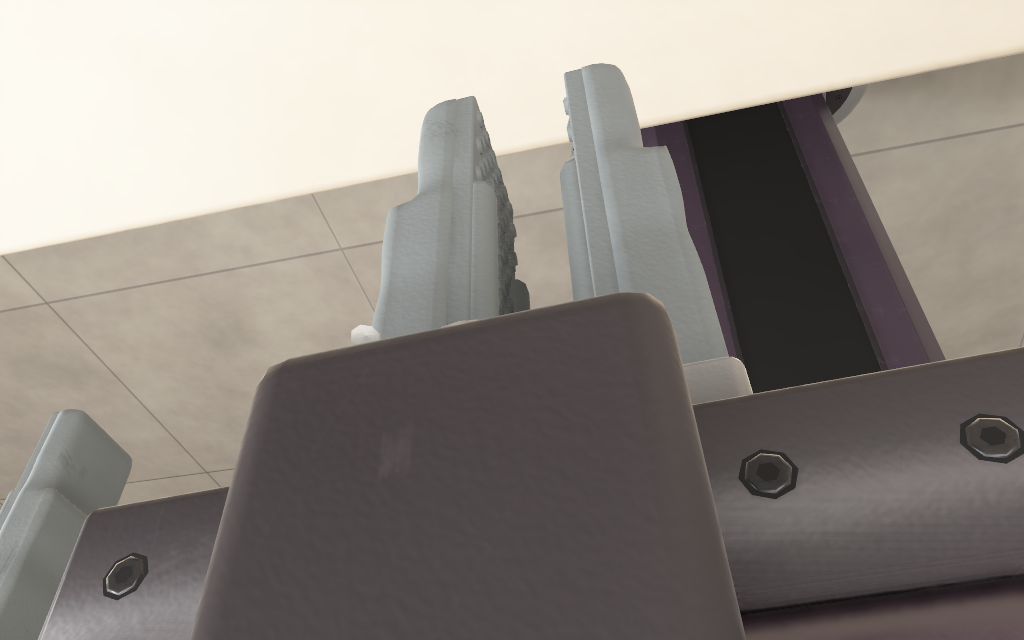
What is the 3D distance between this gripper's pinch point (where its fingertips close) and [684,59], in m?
0.397

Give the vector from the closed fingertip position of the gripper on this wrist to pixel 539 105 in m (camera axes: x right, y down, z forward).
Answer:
(0.014, -0.110, 0.385)

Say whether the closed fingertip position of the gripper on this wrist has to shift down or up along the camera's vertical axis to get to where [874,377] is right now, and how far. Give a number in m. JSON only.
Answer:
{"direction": "down", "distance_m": 0.039}

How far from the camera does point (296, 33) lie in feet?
1.656

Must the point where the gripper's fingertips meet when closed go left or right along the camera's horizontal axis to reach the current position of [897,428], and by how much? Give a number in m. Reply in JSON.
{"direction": "right", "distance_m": 0.028}

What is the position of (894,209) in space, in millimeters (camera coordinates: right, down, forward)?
(739, -214, 1553)

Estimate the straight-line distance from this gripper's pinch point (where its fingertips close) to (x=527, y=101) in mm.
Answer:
399

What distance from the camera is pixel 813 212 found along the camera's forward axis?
2.911ft

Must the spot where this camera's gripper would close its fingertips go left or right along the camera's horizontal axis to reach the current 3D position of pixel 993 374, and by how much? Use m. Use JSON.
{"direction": "right", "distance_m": 0.037}

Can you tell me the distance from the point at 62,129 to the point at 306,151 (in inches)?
6.61

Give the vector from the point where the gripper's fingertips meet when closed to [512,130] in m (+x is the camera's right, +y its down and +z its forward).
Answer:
(-0.004, -0.097, 0.399)

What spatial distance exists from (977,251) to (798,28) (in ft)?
4.481

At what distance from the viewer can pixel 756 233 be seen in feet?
2.909

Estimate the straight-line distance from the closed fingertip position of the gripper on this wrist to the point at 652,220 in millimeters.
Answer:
52

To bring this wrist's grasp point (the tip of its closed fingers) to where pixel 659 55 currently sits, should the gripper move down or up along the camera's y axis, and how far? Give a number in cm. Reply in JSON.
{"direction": "up", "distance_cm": 13.5}

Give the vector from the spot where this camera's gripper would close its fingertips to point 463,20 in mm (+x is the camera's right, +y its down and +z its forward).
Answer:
(-35, -152, 342)

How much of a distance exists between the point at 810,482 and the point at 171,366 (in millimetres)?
2053

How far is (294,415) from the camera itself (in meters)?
0.056

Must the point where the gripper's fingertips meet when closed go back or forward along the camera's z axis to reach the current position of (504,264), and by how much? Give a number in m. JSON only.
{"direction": "back", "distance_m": 0.018}

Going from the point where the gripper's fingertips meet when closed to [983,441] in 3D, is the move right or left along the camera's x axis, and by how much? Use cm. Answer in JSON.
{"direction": "right", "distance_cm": 3.3}
